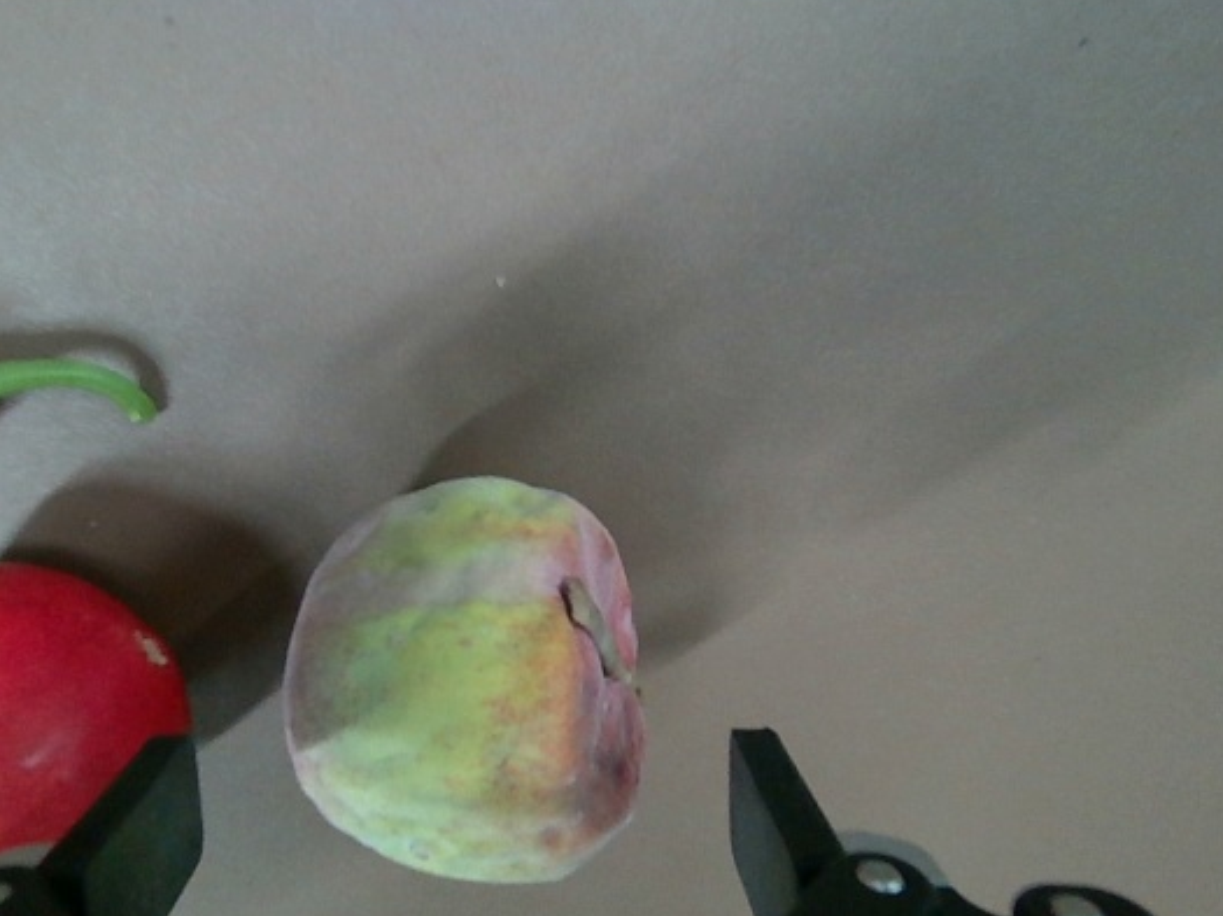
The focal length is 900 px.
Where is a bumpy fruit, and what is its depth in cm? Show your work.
Pixel: (464, 719)
Edges: (464, 478), (464, 877)
Span in the image = 877 - 478 = 399 px
Real span ≈ 6.8 cm
Distance from the camera = focal length × real span / span in the image = 900 × 6.8 / 399 = 15.3 cm
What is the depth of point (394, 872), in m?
0.239
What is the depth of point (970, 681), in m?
0.224
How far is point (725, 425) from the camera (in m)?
0.198
